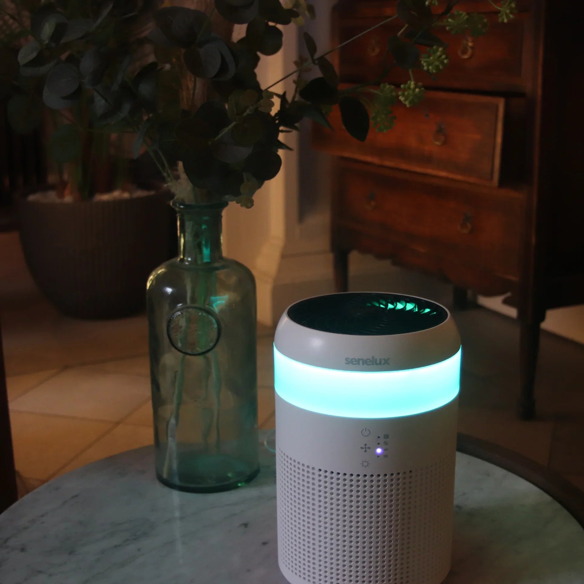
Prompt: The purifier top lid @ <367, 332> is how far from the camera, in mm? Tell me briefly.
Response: In this image, the depth of the purifier top lid @ <367, 332> is roughly 1106 mm.

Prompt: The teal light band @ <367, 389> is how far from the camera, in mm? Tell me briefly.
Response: In this image, the depth of the teal light band @ <367, 389> is roughly 1082 mm.

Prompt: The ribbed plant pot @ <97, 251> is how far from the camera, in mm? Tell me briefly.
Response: In this image, the depth of the ribbed plant pot @ <97, 251> is roughly 3245 mm.

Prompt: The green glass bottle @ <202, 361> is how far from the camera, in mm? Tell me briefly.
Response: In this image, the depth of the green glass bottle @ <202, 361> is roughly 1311 mm.

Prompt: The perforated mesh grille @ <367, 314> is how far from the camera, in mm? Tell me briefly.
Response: In this image, the depth of the perforated mesh grille @ <367, 314> is roughly 1153 mm.

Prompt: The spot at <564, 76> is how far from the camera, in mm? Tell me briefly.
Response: In this image, the depth of the spot at <564, 76> is roughly 2183 mm.

